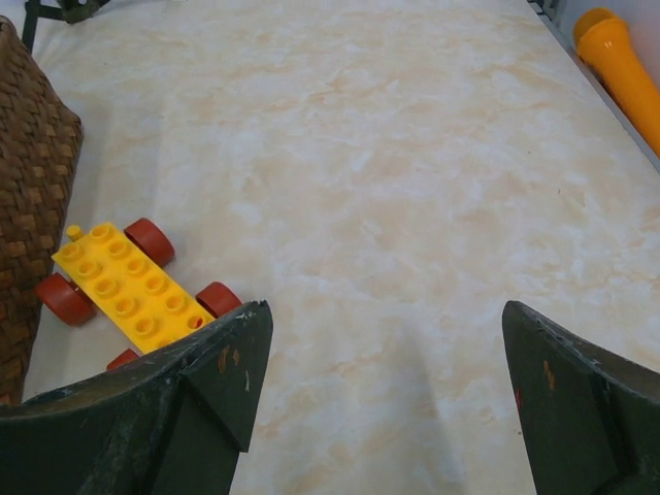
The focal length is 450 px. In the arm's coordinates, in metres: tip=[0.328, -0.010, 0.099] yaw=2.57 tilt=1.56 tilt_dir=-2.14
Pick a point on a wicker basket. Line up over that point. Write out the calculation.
Wicker basket: at (21, 134)
Going straight down, the gripper lands at: (380, 407)
Gap right in the image ≈ -0.199 m
Gap up in the image ≈ 0.123 m
Image right, in the arm's axes = (cos(yaw), sin(yaw)) = (cos(2.57), sin(2.57)) = (-0.841, 0.541)
Image up, in the arm's axes = (-sin(yaw), cos(yaw)) = (-0.541, -0.841)
Move = gap right · image right + gap up · image up = -0.199 · (-0.841, 0.541) + 0.123 · (-0.541, -0.841) = (0.101, -0.211) m
Target = tip + move = (0.328, -0.010) + (0.101, -0.211) = (0.429, -0.221) m
Length of the move = √(0.101² + (-0.211)²) = 0.234 m
Lined up already (within 0.02 m)? 0.234 ≥ 0.02, so no
